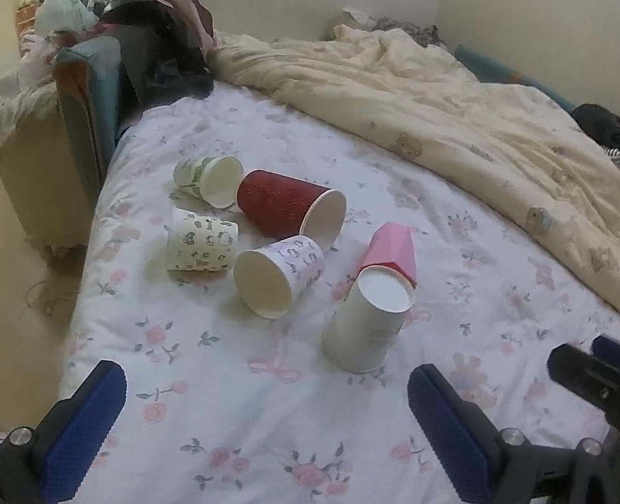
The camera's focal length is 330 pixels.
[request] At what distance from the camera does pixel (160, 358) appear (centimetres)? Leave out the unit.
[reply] 26.1
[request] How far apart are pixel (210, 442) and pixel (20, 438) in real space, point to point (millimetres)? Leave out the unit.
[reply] 188
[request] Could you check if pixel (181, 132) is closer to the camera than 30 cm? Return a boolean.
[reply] false
